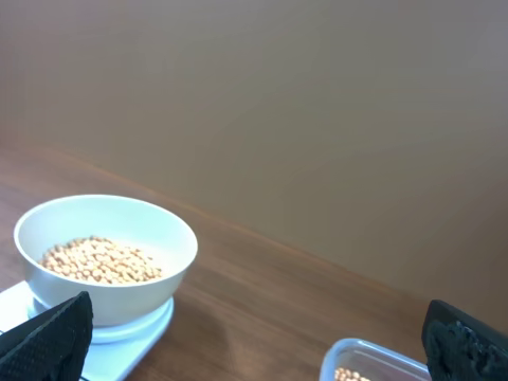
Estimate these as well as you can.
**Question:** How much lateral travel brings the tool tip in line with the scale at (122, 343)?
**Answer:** left 129 mm

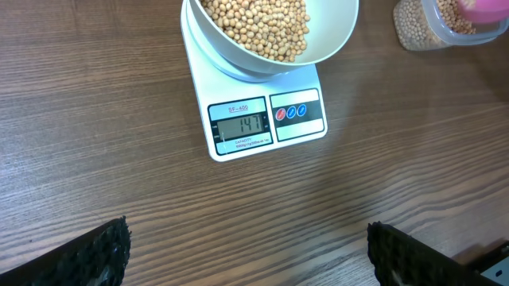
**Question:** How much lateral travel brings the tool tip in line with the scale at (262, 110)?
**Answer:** right 8 mm

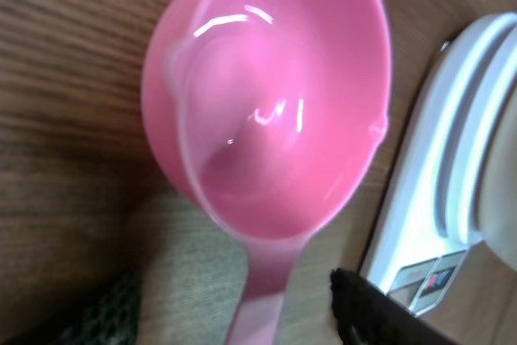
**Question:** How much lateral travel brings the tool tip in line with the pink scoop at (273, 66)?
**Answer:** right 10 mm

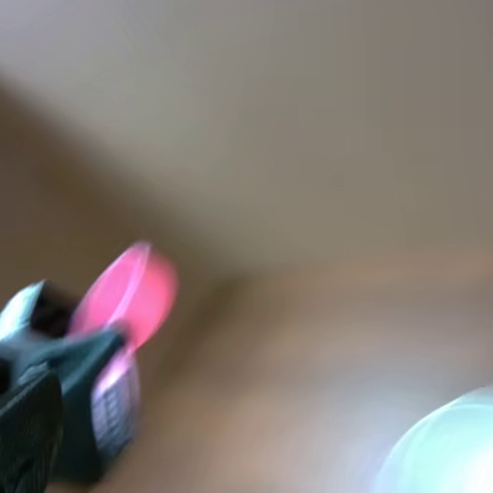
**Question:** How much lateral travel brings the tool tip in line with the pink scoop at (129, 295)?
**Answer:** left 103 mm

